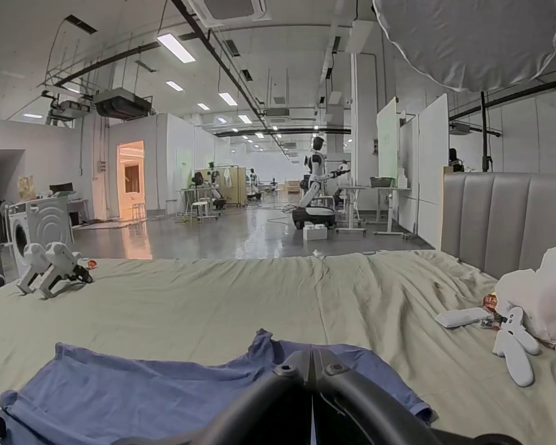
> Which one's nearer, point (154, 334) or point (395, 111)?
point (154, 334)
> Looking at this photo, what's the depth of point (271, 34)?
5.56 m
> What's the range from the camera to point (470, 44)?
0.71 m
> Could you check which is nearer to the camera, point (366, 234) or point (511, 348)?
point (511, 348)
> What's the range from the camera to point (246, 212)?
6.39 m
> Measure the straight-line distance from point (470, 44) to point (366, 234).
3.20 m
